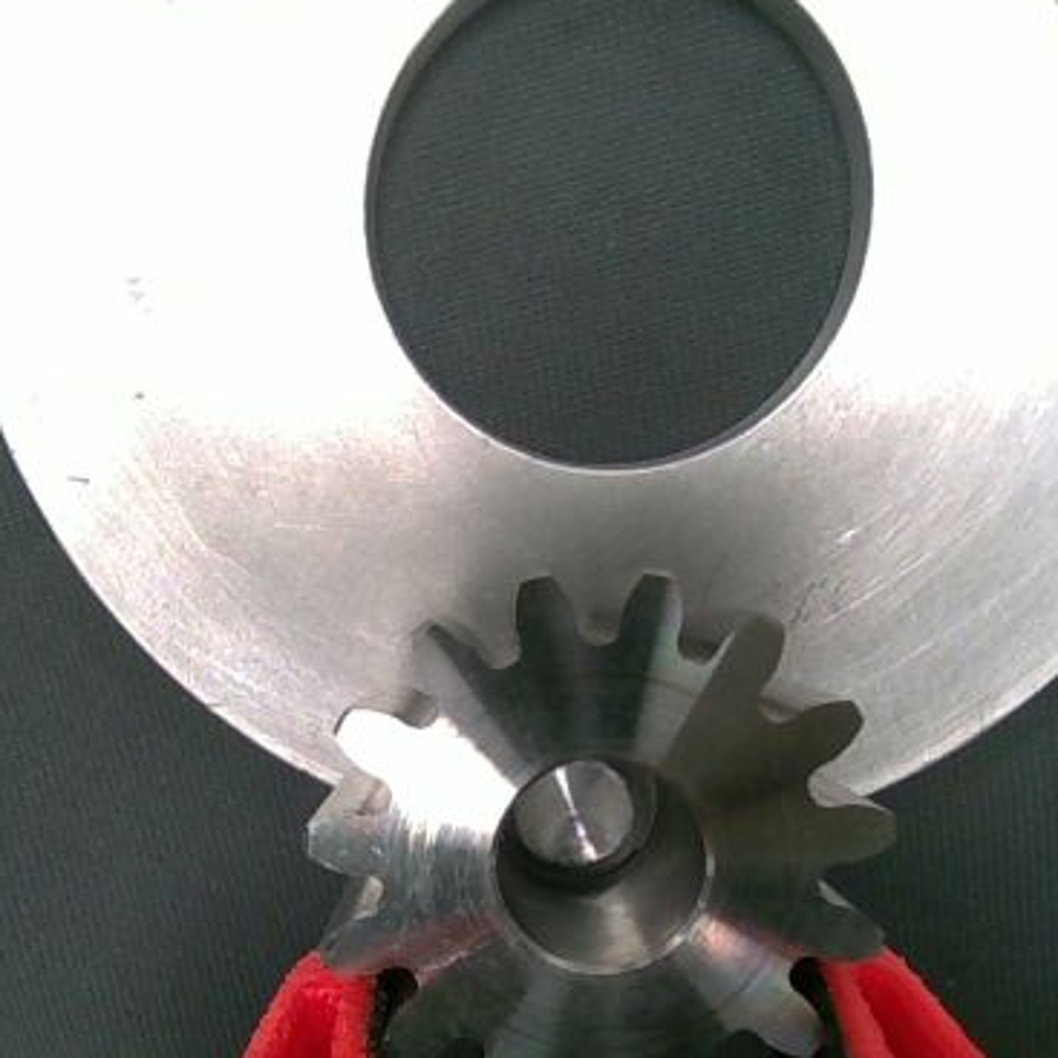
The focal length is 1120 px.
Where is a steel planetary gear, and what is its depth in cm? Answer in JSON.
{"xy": [586, 834], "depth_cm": 8.6}
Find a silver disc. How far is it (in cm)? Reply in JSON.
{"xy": [1010, 422], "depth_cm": 11.4}
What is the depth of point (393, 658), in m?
0.123
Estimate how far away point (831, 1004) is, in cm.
7.8
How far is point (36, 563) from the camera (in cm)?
12.7
